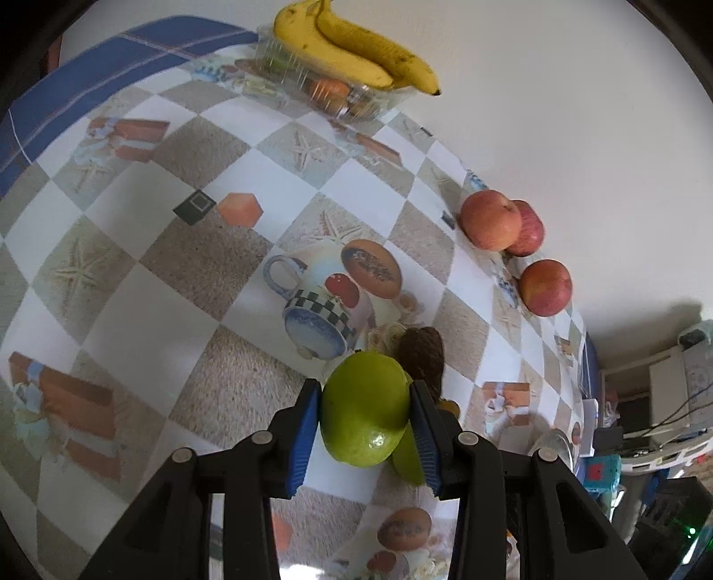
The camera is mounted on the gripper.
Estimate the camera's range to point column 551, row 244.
I'd estimate 0.391 m.
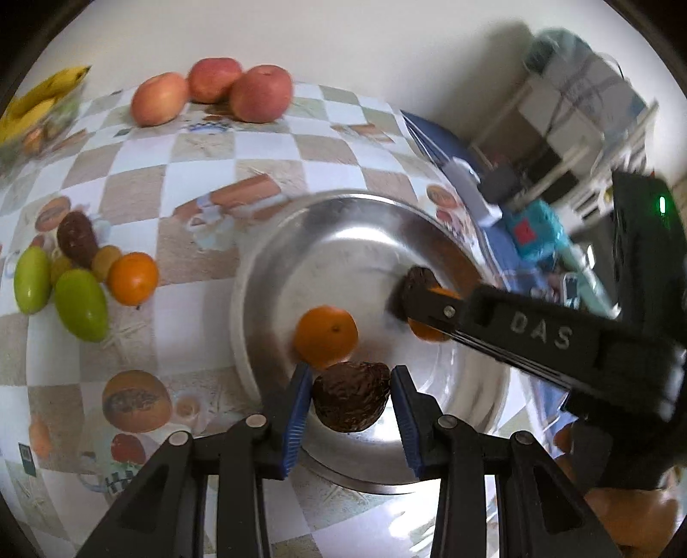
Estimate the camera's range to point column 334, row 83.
I'd estimate 0.346 m.
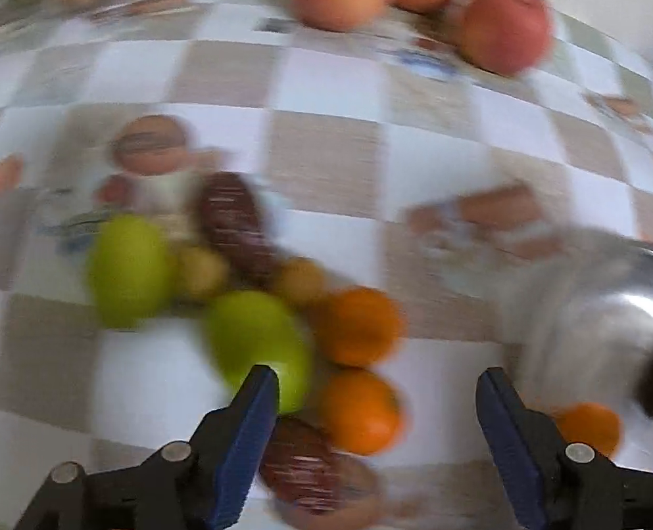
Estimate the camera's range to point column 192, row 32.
I'd estimate 0.241 m.
